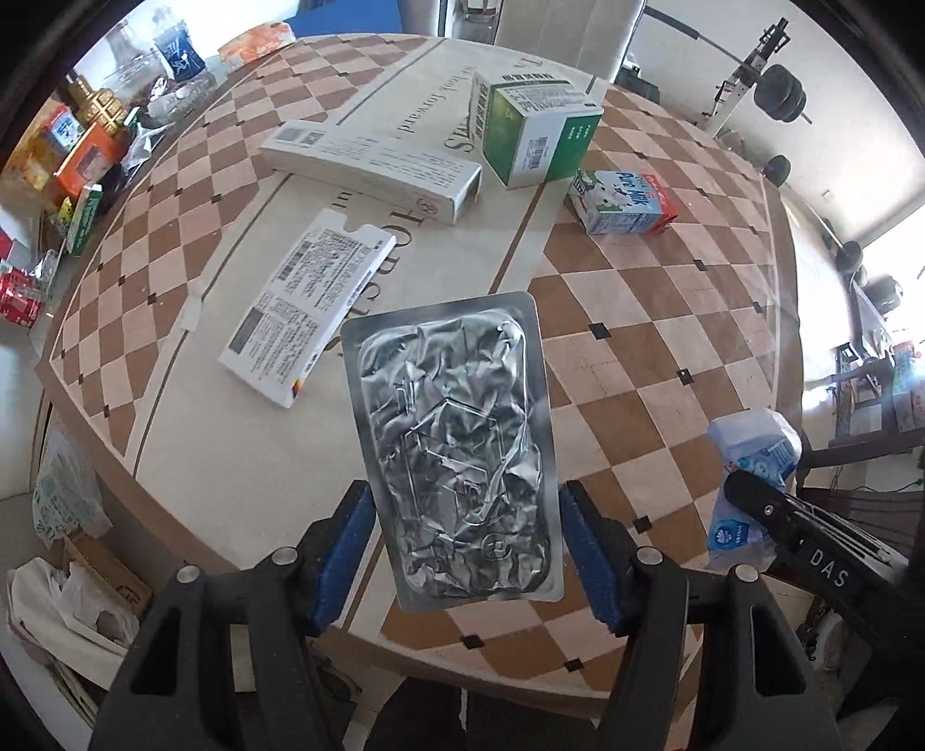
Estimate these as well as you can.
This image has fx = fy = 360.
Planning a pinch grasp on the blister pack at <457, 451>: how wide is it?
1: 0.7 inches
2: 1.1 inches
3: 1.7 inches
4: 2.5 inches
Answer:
4
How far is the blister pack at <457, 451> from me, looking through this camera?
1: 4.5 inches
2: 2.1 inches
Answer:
1
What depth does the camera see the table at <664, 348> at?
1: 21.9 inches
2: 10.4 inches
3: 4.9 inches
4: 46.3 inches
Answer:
2
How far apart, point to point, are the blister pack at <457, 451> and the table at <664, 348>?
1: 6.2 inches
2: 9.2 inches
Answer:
2
